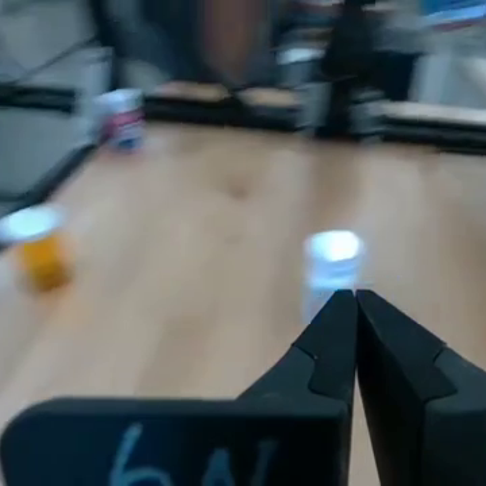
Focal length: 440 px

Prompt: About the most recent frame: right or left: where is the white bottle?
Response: right

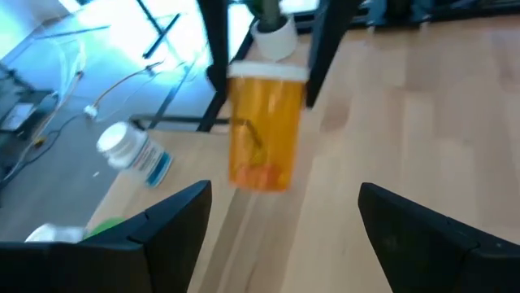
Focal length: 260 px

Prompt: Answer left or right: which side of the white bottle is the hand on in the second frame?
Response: right

